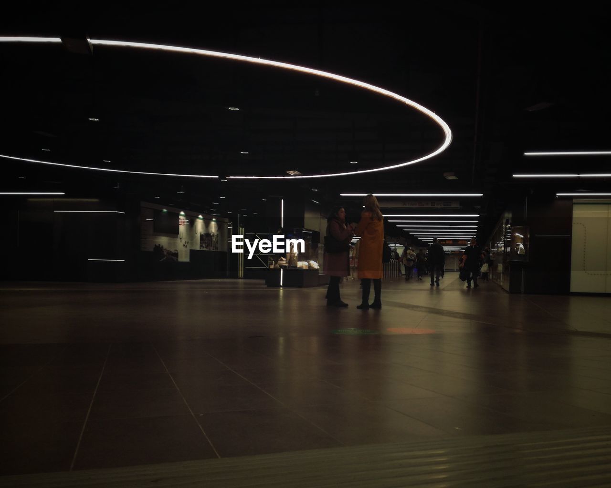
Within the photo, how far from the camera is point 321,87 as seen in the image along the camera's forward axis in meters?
9.17

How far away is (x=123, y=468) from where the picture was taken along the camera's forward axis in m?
2.12

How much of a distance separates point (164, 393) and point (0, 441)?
1.05 m

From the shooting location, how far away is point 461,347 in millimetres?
5422

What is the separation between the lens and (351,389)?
3553 millimetres

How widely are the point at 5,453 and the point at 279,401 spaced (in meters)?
1.43

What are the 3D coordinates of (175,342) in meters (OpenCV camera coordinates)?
(-1.28, 0.97, 5.53)

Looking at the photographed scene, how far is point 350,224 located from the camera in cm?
1016

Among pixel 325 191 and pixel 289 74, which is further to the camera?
pixel 325 191

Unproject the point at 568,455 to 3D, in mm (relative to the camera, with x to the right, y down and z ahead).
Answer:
(1097, 884, 2342)

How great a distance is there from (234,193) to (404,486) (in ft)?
80.8

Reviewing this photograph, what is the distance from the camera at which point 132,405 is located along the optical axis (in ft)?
10.0

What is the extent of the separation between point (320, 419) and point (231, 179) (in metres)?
16.9

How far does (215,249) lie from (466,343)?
95.0 feet

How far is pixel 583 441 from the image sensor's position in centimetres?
254

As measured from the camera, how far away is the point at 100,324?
22.9ft

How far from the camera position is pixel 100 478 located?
2.02 m

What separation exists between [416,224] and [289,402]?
36300 millimetres

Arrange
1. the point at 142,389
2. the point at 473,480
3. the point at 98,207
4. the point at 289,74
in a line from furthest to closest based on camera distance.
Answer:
the point at 98,207 → the point at 289,74 → the point at 142,389 → the point at 473,480

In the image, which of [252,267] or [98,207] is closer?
[98,207]

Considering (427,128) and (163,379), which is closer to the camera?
(163,379)

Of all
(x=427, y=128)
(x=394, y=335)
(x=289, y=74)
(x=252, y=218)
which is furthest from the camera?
(x=252, y=218)

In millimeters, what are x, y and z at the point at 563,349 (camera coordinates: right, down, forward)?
(2497, 1019, 5438)
